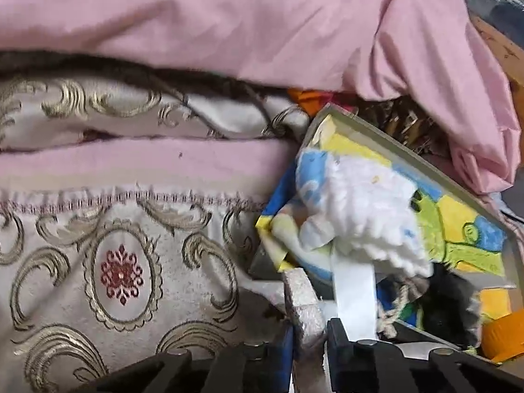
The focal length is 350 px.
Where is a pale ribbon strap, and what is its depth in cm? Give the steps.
Location: (353, 294)
Endpoints: (334, 295), (376, 291)
Span in the image = √((376 - 334)² + (295 - 291)²) = 42 px
Real span ≈ 3.2 cm
Distance = focal length × real span / span in the image = 350 × 3.2 / 42 = 26.7 cm
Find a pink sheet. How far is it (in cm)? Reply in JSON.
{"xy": [222, 1], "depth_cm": 26.7}
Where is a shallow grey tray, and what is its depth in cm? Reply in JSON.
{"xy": [443, 177], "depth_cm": 47.3}
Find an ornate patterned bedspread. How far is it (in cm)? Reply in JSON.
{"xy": [119, 268], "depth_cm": 24.2}
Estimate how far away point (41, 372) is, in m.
0.168
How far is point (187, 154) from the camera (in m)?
0.359
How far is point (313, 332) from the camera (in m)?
0.138
